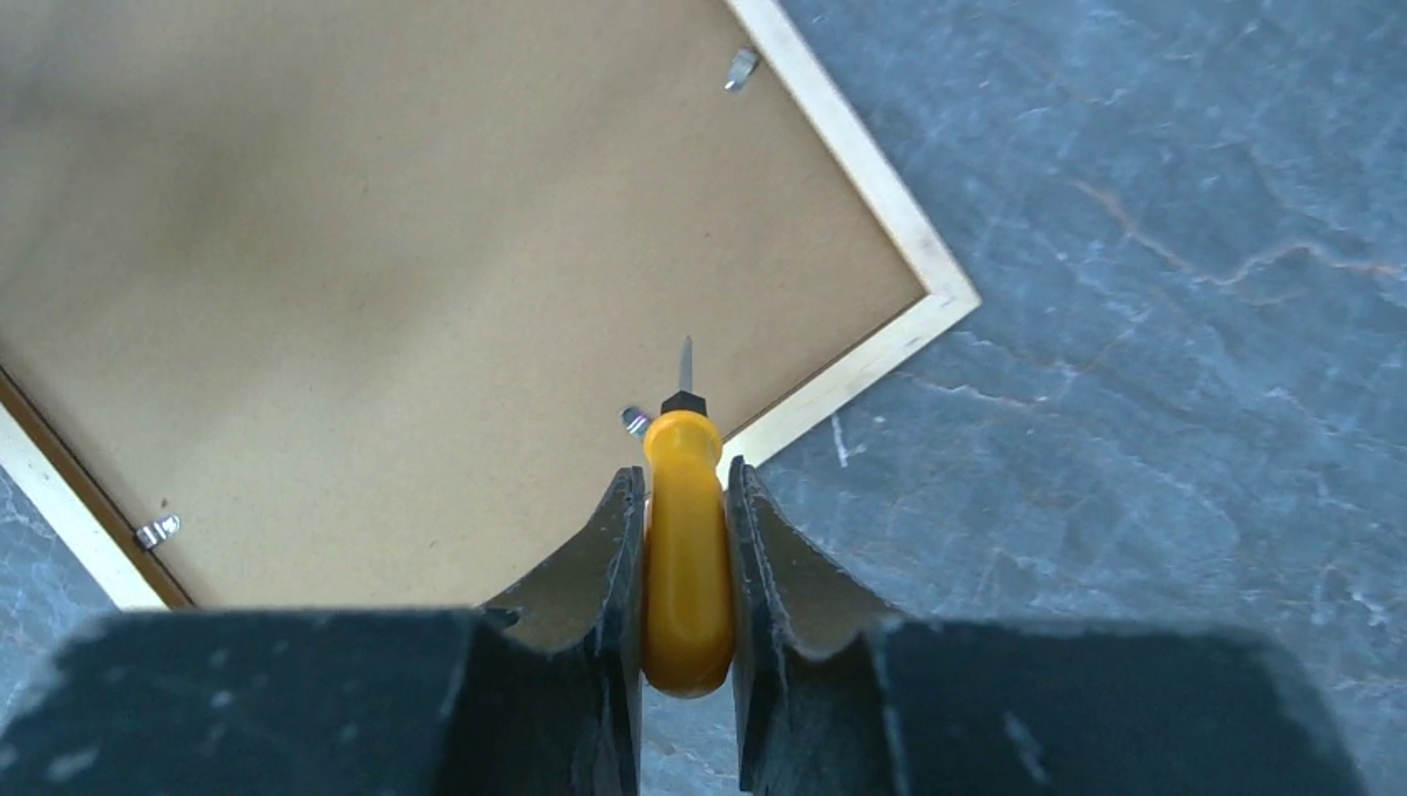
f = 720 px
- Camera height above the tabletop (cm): 28.7
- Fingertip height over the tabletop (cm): 13.9
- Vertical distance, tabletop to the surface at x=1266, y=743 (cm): 25.8
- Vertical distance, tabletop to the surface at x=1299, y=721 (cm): 25.7
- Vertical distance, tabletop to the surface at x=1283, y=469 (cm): 0.0
